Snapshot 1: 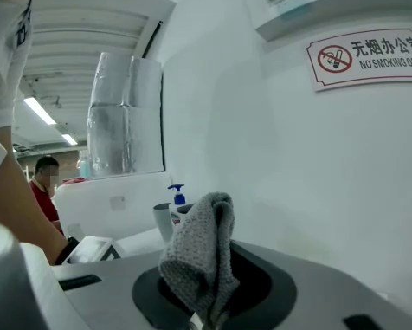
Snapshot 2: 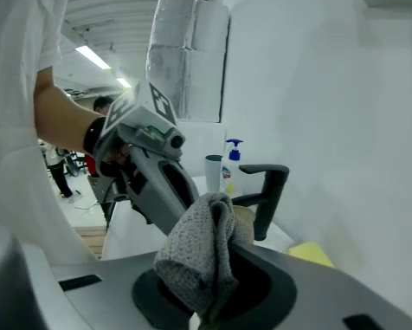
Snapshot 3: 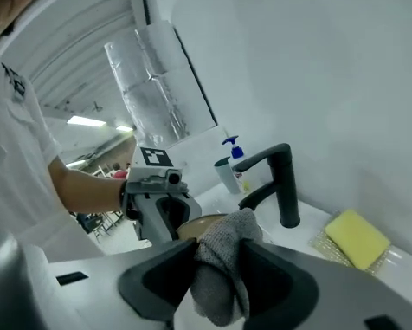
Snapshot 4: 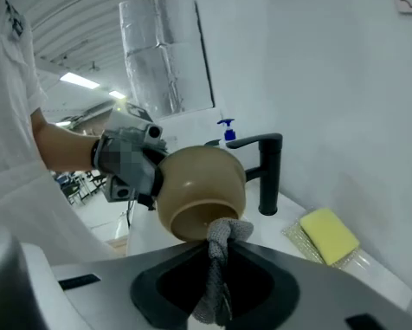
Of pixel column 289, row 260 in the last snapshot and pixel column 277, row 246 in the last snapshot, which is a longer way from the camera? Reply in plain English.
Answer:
Pixel column 277, row 246 in the last snapshot is further away.
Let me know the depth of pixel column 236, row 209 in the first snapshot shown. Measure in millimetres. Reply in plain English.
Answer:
About 335 mm from the camera.
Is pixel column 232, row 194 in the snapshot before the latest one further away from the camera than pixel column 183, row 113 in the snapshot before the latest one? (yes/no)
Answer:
no
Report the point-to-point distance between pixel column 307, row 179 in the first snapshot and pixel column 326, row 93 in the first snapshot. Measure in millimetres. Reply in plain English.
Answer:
It comes to 164 mm.
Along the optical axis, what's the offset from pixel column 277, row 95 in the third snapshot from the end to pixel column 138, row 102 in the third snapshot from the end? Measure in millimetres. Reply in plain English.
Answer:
Close to -194 mm.
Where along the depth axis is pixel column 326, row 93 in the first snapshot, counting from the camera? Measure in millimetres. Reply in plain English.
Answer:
The depth is 162 mm.
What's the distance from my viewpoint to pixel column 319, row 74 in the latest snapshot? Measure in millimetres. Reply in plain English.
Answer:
The camera is 154 mm from pixel column 319, row 74 in the latest snapshot.
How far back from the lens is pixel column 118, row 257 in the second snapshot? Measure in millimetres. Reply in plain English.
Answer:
Close to 206 mm.
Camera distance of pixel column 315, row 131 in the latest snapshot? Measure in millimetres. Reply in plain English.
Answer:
It's 202 mm away.
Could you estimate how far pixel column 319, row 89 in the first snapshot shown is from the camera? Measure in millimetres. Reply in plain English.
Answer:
Close to 168 mm.
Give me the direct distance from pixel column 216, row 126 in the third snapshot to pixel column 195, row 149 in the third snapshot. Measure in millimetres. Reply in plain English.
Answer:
That's roughly 153 mm.
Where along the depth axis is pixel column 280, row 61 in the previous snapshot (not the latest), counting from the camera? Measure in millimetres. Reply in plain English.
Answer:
Maybe 195 mm.
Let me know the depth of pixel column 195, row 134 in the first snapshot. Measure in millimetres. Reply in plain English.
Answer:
Estimated at 466 mm.
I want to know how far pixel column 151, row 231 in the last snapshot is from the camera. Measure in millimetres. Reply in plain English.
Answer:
Depth: 296 mm.
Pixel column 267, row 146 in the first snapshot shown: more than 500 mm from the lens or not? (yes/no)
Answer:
no
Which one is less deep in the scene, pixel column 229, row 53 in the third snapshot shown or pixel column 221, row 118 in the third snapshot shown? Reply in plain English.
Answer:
Going with pixel column 229, row 53 in the third snapshot shown.
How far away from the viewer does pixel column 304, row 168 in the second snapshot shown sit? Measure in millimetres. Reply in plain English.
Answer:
I'd estimate 249 mm.
